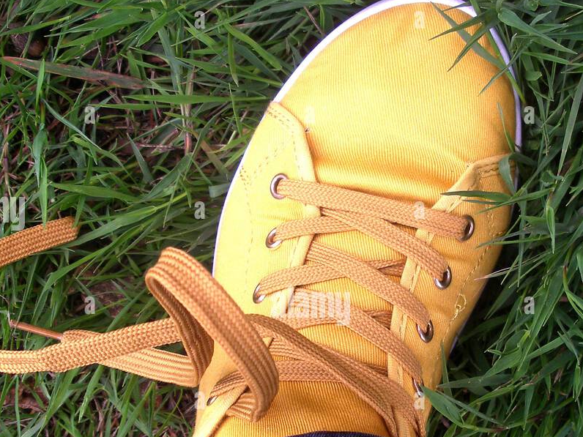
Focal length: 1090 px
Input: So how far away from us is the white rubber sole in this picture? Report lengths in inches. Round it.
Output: 17 inches
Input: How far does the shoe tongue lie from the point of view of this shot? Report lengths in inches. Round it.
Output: 17 inches
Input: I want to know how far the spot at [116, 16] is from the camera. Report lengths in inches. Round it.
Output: 17 inches
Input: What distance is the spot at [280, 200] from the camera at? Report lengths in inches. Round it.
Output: 17 inches
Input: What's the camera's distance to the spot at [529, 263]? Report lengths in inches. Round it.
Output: 16 inches
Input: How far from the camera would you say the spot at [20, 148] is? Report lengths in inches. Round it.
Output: 18 inches
